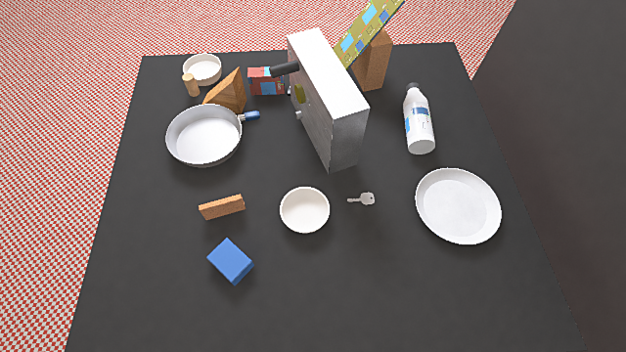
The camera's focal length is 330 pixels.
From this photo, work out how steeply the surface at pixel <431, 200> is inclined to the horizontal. 0°
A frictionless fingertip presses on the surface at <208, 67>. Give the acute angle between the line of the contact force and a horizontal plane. 90°
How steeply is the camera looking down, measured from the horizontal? 60°
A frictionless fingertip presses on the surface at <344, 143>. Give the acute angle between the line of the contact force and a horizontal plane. 0°
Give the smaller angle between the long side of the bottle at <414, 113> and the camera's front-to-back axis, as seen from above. 2°
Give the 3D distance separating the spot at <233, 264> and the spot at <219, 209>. 0.10 m
